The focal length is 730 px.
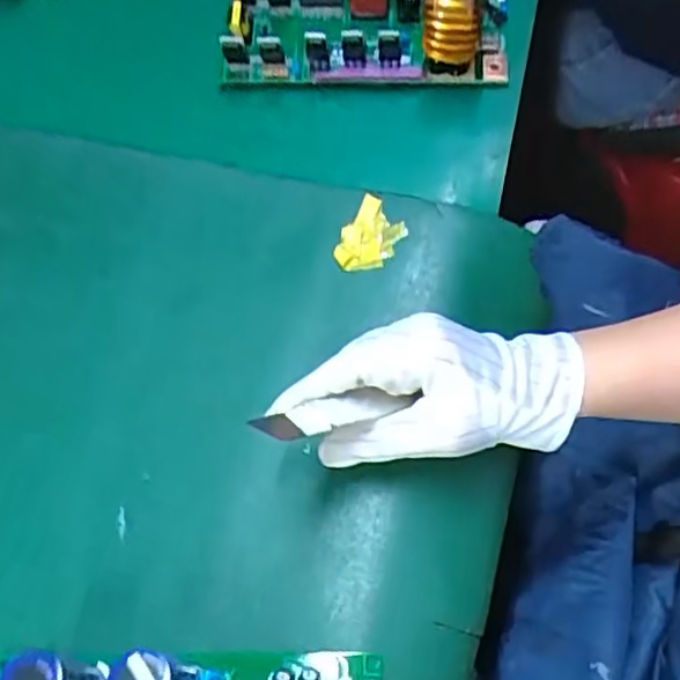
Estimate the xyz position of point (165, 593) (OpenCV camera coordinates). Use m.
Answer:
(-0.093, 0.136, 0.384)

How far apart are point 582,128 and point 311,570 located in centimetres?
64.9

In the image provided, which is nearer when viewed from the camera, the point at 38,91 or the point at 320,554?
the point at 320,554

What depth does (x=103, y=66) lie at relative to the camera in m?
0.571

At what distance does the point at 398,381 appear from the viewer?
358mm

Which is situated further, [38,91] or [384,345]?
[38,91]

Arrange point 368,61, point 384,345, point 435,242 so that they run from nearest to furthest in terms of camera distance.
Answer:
point 384,345, point 435,242, point 368,61

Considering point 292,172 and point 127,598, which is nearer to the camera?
point 127,598

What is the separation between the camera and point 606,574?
0.461 metres

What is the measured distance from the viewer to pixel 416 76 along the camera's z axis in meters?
0.523

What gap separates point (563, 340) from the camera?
40.5 centimetres

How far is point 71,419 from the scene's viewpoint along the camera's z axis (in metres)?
0.441

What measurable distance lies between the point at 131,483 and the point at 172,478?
23mm

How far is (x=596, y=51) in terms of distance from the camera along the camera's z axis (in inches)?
30.38

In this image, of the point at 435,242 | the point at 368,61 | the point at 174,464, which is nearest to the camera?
the point at 174,464

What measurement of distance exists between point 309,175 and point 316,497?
0.217 metres

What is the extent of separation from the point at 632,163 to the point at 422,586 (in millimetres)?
661

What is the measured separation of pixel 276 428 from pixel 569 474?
317mm

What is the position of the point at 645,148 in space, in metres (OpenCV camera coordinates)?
(0.351, -0.215, 0.842)

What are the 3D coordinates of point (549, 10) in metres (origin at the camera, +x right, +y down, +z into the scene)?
(0.199, -0.303, 0.720)

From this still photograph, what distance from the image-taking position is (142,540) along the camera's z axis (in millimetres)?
400

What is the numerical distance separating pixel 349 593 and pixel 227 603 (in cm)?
6.6

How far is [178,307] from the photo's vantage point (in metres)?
0.473
